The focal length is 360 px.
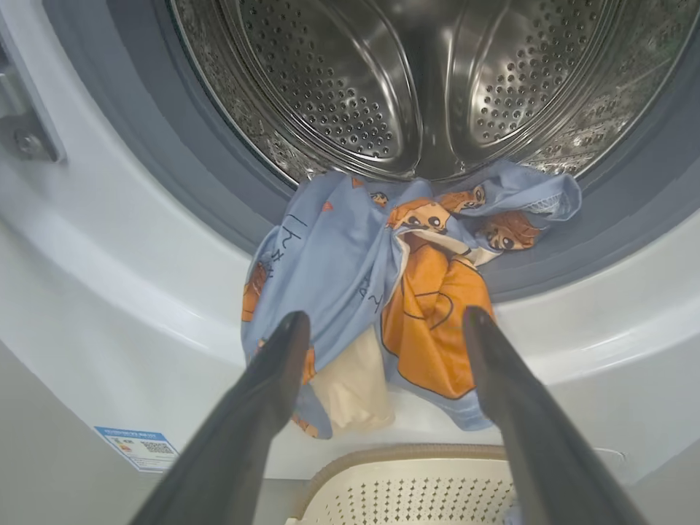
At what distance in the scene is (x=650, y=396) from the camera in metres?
0.272

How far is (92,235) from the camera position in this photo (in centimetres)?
22.7

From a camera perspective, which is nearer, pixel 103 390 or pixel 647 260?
pixel 647 260

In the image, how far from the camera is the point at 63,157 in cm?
19.7

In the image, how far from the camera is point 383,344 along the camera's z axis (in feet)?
0.731

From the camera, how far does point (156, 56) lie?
0.614 ft

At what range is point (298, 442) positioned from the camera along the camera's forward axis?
33.6cm

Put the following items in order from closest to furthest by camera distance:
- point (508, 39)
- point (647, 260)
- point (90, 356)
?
point (647, 260) < point (90, 356) < point (508, 39)

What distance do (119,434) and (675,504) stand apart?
63.5 cm

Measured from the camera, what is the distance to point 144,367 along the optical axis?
28.2cm

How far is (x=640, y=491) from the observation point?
0.377 meters

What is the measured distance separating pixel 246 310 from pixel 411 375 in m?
0.104

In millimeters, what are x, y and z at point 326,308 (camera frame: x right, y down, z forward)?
(-13, 25, 198)

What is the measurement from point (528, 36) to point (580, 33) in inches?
2.55

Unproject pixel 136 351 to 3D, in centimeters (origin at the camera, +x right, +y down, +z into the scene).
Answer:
(-15.1, 6.4, 26.9)

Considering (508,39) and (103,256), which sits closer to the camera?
(103,256)

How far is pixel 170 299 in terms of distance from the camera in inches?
9.95

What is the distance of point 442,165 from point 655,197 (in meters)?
0.390

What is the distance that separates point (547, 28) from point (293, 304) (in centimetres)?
48.5

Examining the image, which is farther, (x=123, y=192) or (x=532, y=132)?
(x=532, y=132)

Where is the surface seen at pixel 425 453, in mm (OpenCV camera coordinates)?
(76, 194, 347)

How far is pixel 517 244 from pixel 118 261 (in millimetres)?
249

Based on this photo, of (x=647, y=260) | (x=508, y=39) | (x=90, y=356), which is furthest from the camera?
(x=508, y=39)
